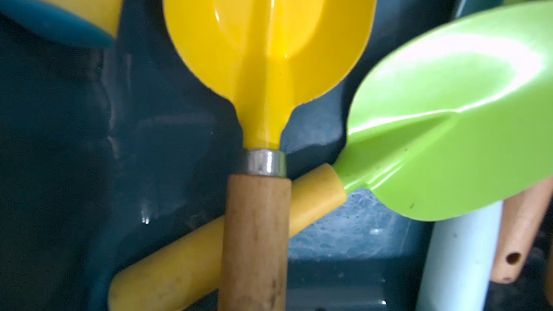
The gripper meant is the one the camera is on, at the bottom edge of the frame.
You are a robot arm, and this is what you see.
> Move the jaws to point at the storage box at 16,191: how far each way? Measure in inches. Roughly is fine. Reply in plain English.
3in left and 2in up to line up with the storage box at 16,191.
